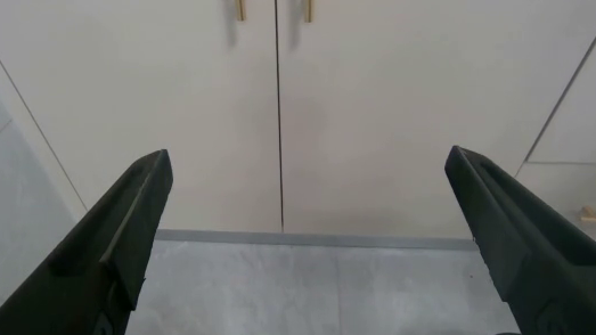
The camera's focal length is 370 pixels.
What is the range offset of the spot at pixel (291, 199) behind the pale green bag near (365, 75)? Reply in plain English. I don't see a pale green bag.
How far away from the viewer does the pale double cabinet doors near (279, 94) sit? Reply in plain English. In camera coordinates, the pale double cabinet doors near (279, 94) has a depth of 54.7 cm.
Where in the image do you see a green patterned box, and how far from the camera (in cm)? I don't see a green patterned box.
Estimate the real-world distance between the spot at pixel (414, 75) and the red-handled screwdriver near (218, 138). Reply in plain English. The camera can't see the red-handled screwdriver from here.
